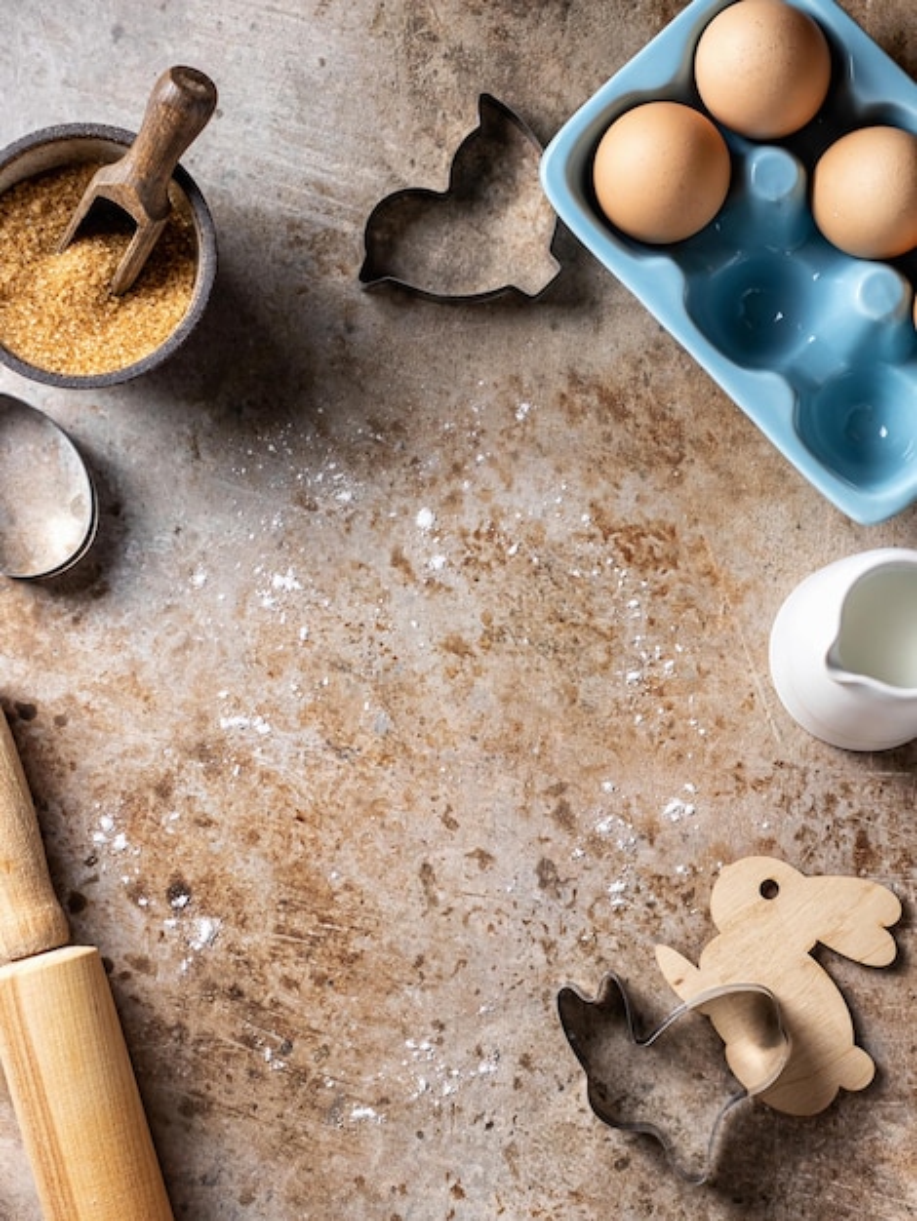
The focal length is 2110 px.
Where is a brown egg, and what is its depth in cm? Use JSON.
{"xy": [662, 172], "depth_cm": 65.5}
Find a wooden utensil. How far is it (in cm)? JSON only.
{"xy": [149, 166], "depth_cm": 63.3}
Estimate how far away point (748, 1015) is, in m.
0.708
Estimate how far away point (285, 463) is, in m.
0.714
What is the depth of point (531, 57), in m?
0.720
